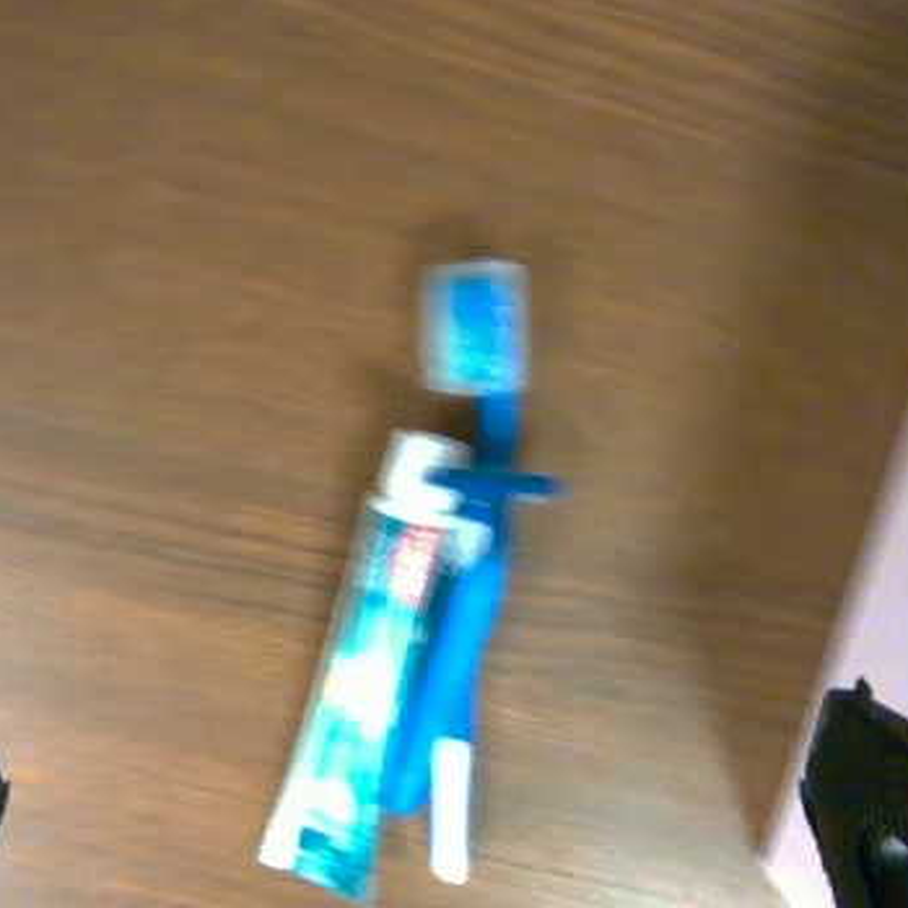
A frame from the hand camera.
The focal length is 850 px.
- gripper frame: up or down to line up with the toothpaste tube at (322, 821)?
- Go down.
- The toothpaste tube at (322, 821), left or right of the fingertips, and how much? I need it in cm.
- From here, 2.6 cm left.
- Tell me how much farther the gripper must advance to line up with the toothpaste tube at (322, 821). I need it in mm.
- It's 108 mm.
